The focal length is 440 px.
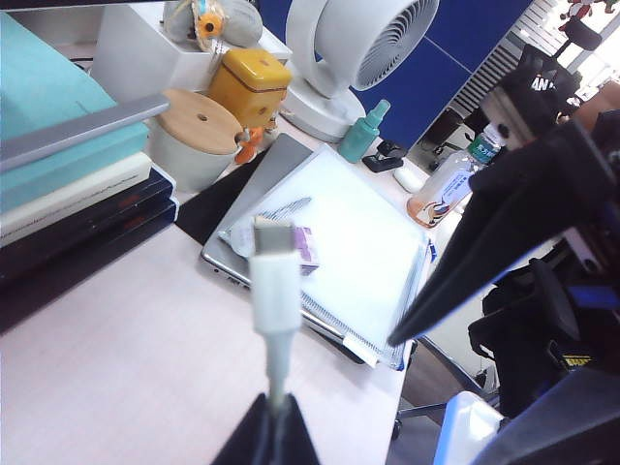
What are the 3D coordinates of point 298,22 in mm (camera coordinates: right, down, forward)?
(-30, -329, 688)

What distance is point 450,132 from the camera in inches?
141.93

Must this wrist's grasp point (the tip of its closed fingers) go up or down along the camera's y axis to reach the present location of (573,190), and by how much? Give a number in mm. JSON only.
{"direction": "up", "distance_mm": 52}

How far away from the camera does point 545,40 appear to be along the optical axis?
364.6 cm

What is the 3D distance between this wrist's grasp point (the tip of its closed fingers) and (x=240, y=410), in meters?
0.31

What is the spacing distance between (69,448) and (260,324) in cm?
28.6

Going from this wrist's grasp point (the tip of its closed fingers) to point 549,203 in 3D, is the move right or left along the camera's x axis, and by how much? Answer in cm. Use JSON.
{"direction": "right", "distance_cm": 8.7}

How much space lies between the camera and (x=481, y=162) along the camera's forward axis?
0.73 m

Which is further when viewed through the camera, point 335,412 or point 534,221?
point 335,412

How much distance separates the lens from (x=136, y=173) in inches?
16.05

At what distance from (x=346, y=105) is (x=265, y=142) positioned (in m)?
0.23

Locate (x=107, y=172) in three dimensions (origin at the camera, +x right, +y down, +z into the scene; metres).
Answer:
(-0.180, -0.052, 0.377)

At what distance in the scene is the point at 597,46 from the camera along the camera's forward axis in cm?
343.6

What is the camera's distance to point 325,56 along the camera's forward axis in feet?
2.35

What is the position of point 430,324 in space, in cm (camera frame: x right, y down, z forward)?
(4.1, 3.3, 16.0)

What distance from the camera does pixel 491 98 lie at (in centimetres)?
17.9

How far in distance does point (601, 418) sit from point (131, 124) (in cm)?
39.3

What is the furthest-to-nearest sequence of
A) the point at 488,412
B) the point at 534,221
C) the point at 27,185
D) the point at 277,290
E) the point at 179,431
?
the point at 488,412
the point at 179,431
the point at 27,185
the point at 534,221
the point at 277,290

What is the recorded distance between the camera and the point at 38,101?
35.0 centimetres

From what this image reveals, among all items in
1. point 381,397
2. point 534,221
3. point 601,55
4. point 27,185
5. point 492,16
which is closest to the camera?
point 534,221

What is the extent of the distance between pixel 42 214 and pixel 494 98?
12.45 inches

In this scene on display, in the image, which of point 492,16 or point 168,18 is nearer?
point 168,18

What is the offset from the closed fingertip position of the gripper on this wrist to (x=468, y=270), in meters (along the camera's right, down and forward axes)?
(0.063, -0.025, 0.062)

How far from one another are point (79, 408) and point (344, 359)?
25.5 centimetres

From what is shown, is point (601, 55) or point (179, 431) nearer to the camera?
point (179, 431)

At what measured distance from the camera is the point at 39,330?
1.093 feet

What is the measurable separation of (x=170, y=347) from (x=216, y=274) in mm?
99
